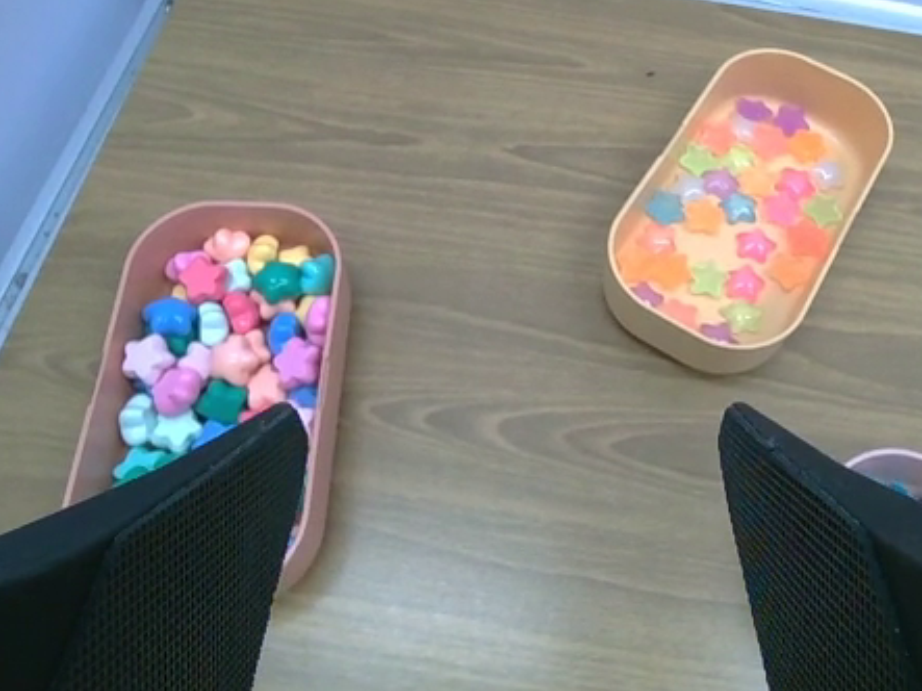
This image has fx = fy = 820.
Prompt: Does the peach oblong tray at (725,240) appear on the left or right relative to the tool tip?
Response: right

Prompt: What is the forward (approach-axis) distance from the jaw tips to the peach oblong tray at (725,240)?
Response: 0.239 metres

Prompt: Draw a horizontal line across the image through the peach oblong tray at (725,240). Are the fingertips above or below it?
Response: below

